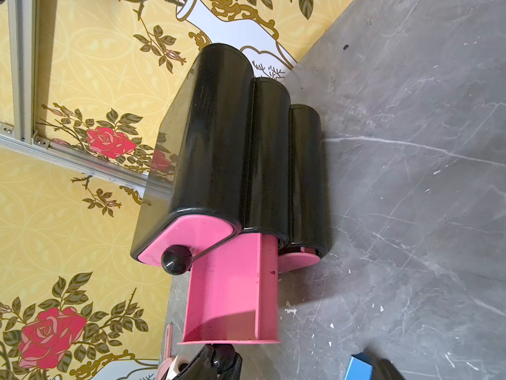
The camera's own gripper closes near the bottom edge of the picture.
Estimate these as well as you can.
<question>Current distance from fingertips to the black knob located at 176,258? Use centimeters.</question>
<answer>21.4 centimeters.</answer>
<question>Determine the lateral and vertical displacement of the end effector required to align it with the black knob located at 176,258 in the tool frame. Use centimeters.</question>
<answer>Left: 11.9 centimeters / down: 6.5 centimeters.</answer>
